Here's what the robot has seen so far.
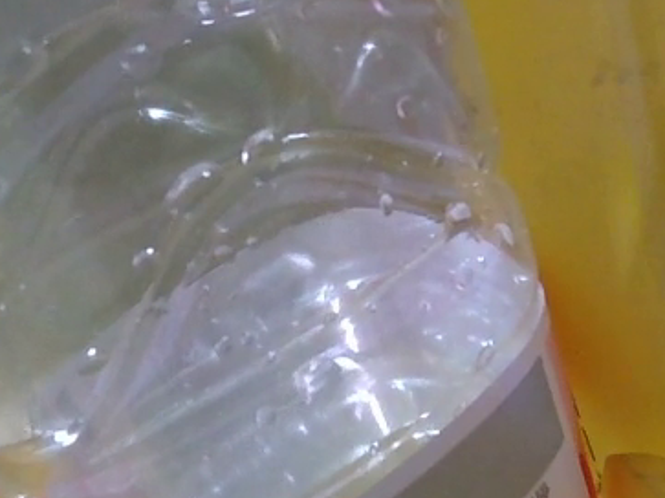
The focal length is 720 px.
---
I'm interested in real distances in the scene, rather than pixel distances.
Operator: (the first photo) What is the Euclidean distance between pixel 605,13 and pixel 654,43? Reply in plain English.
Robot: That's roughly 1.5 cm.
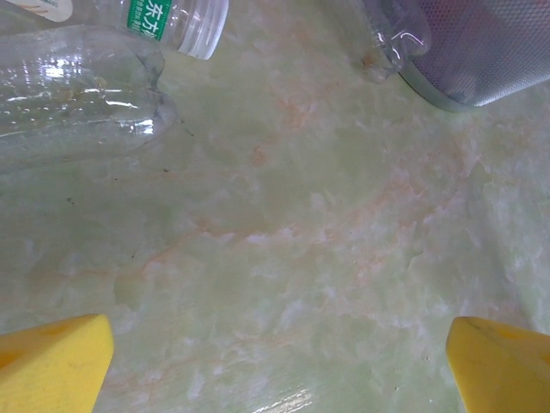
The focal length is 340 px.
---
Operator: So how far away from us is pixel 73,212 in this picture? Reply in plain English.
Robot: That's 17.5 cm.
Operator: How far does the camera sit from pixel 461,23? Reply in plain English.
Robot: 26.3 cm from the camera.
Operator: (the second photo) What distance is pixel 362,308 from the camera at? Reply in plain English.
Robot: Maybe 25.5 cm.
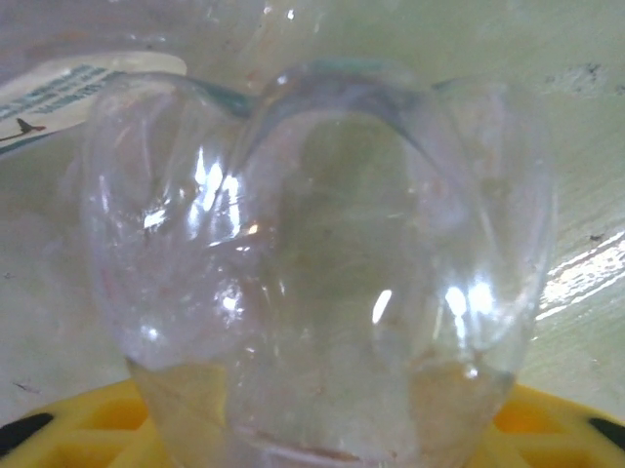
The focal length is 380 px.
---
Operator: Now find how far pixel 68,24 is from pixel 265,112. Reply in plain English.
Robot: Roughly 5.2 cm in a straight line.
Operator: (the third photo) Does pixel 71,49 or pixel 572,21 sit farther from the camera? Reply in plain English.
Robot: It would be pixel 71,49.
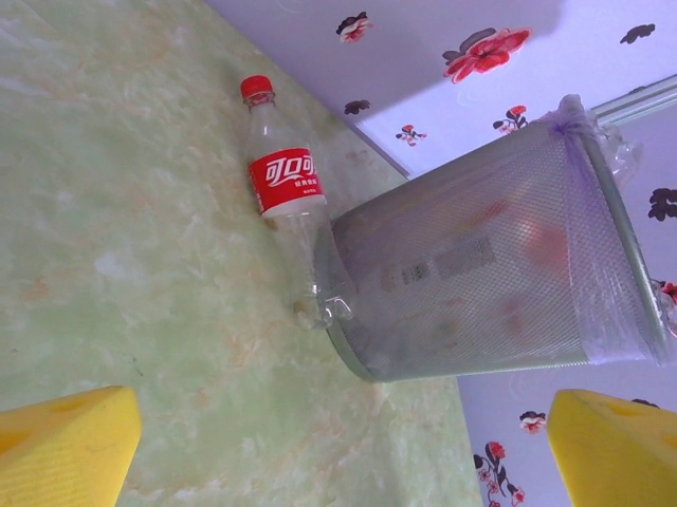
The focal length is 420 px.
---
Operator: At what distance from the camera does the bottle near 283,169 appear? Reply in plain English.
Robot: Roughly 36.7 cm from the viewpoint.
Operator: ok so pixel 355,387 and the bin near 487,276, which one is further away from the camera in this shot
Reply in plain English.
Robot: Pixel 355,387, it's more distant.
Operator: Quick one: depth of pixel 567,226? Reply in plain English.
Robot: 31.4 cm or so.
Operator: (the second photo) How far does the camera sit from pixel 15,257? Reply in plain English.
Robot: Around 16.0 cm.
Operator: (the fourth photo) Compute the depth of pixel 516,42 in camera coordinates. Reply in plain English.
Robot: Depth: 57.4 cm.
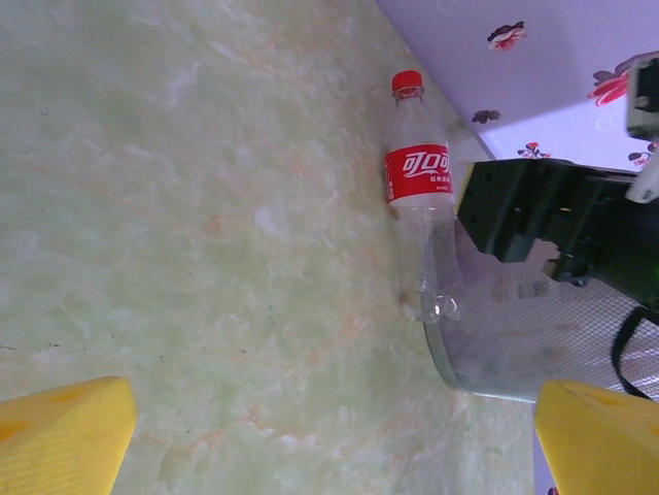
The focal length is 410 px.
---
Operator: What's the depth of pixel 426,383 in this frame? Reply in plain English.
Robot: Estimated at 42.2 cm.
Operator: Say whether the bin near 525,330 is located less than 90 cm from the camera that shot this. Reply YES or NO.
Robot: YES
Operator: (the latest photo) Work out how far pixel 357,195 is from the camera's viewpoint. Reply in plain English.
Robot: The depth is 37.0 cm.
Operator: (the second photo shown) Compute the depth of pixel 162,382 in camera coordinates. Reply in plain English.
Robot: Around 17.9 cm.
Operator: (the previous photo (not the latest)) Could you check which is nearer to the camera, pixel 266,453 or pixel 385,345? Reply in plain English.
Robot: Pixel 266,453 is closest.
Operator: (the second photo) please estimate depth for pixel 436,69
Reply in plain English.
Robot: Estimated at 30.6 cm.
